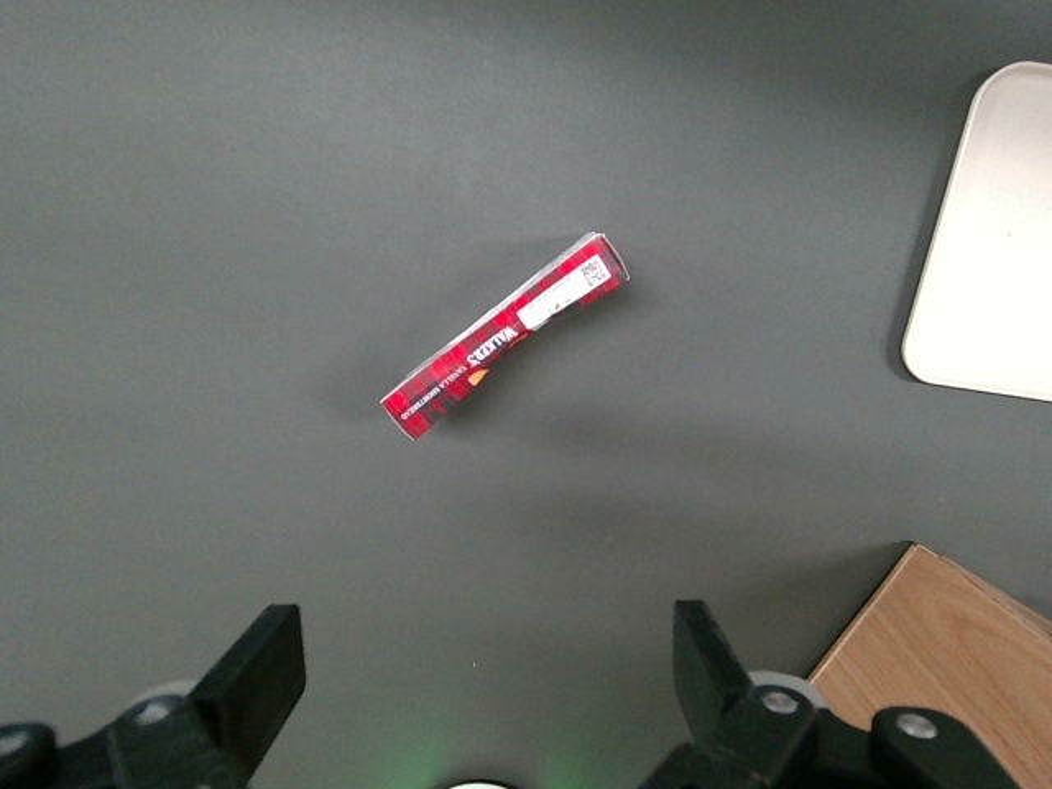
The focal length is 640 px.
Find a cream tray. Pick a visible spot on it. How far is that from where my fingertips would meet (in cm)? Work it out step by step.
Where the fingertips would meet: pixel (483, 607), depth ≈ 16.3 cm
Cream tray: pixel (987, 247), depth ≈ 54.6 cm
Ahead = object depth - fingertip depth = 54.6 - 16.3 = 38.3 cm
Right of the fingertips ≈ 40.5 cm
Down from the fingertips ≈ -18.7 cm
Distance = √(ahead² + right² + down²) = √(38.3² + 40.5² + (-18.7)²) = 58.8 cm
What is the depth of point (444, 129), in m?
0.539
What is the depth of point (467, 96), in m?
0.532
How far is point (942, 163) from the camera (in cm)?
53.3
